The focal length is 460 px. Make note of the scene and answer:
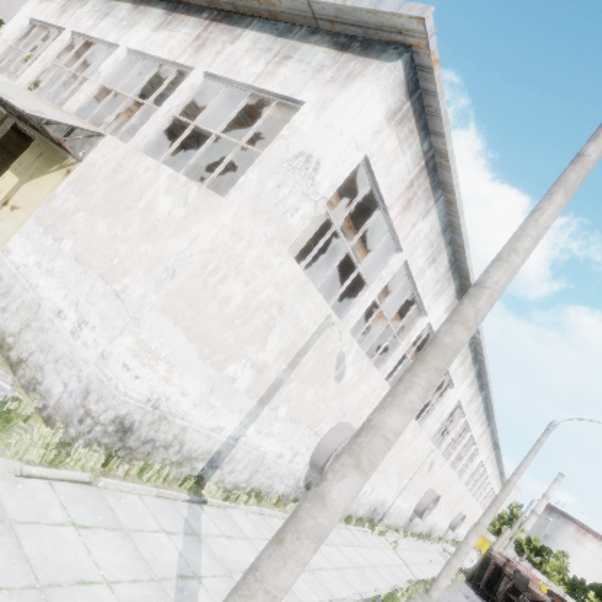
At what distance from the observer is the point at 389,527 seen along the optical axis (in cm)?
2683

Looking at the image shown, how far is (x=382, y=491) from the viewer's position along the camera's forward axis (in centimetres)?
2219

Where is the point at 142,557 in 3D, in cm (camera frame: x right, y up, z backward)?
(-236, -384, -678)

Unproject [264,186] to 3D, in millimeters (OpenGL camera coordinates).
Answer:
(-690, 2183, -9043)

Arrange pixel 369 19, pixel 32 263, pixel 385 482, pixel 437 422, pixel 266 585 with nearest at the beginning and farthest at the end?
pixel 266 585 → pixel 369 19 → pixel 32 263 → pixel 385 482 → pixel 437 422

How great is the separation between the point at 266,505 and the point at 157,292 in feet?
26.5

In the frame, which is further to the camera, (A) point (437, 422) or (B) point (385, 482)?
(A) point (437, 422)

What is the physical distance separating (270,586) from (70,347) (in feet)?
20.9

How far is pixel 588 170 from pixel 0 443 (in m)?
8.96

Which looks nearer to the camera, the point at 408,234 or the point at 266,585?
the point at 266,585

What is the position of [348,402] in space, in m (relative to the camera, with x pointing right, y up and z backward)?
(1.55, -3.29, -14.80)

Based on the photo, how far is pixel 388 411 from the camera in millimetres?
5244

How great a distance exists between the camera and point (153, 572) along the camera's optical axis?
6628 mm

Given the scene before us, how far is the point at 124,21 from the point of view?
15.2 meters

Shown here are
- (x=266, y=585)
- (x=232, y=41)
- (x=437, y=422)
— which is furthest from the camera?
(x=437, y=422)

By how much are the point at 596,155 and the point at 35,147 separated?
1396 cm

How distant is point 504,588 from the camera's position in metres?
28.2

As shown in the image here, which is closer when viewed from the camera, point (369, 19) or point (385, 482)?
point (369, 19)

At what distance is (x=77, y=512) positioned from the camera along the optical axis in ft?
21.9

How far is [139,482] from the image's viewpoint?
29.6 ft

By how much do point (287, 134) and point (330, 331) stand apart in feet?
16.2

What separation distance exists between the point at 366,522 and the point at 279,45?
68.4ft

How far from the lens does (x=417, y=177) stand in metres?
11.5
